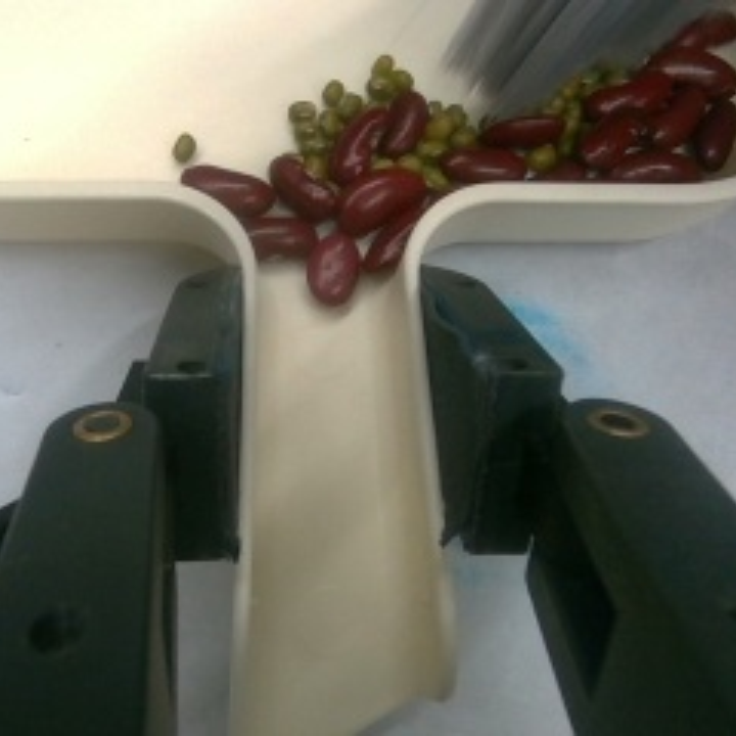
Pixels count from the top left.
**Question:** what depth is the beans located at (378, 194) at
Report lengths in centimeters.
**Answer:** 10.0

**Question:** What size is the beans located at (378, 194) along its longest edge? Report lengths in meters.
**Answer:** 0.014

